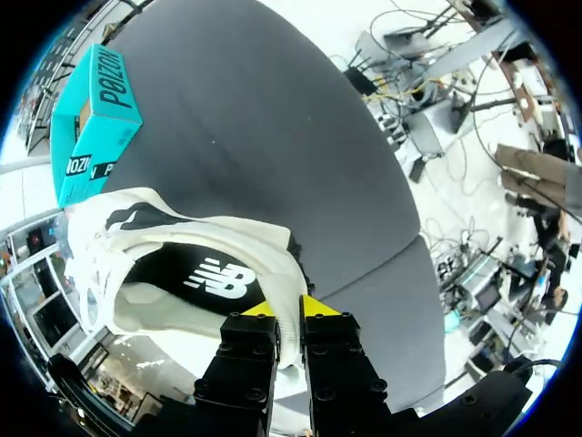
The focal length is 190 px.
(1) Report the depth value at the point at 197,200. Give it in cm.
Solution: 33.6 centimeters
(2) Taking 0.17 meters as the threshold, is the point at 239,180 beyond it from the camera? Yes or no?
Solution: yes
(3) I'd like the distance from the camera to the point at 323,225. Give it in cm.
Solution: 34.1 centimeters
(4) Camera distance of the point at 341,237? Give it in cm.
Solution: 34.6 centimeters
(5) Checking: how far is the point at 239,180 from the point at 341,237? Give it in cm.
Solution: 21.1 centimeters
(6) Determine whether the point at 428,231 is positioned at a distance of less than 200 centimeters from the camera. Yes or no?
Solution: yes
